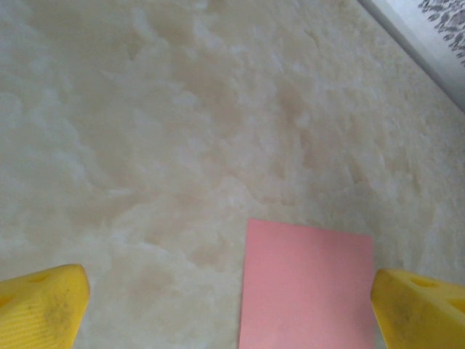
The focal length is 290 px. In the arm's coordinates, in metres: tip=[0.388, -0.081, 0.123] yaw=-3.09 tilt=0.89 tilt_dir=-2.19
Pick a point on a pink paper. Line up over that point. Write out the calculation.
Pink paper: at (309, 276)
Going straight down, the gripper lands at: (124, 257)
Error right in the image ≈ 0.174 m
Error up in the image ≈ -0.024 m
Image right, in the arm's axes = (cos(yaw), sin(yaw)) = (cos(-3.09), sin(-3.09)) = (-0.999, -0.052)
Image up, in the arm's axes = (-sin(yaw), cos(yaw)) = (0.052, -0.999)
Move = error right × image right + error up × image up = 0.174 × (-0.999, -0.052) + (-0.024) × (0.052, -0.999) = (-0.175, 0.015) m
New position = tip + move = (0.388, -0.081) + (-0.175, 0.015) = (0.213, -0.066) m
Distance to move = √((-0.175)² + 0.015²) = 0.176 m
Lined up already (within 0.02 m)? 0.176 ≥ 0.02, so no
